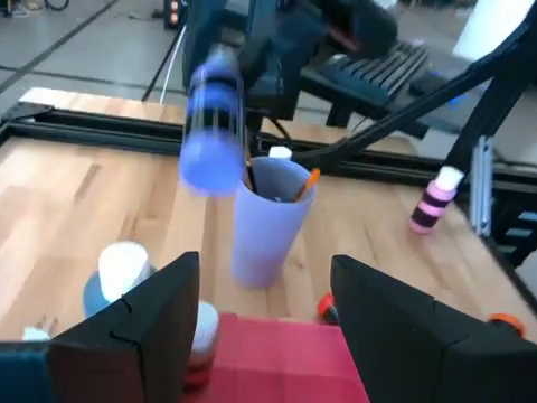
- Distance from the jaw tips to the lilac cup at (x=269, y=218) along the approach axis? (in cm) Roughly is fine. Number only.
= 21
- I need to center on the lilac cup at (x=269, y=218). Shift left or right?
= right
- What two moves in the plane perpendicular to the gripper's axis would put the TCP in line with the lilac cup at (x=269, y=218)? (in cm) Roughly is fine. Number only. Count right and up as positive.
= [2, -7]
